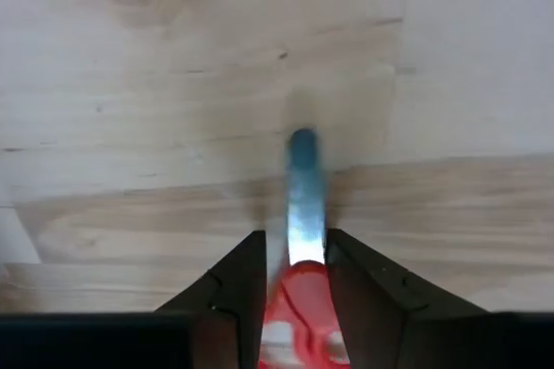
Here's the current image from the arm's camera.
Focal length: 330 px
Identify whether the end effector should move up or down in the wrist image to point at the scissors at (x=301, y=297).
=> Down
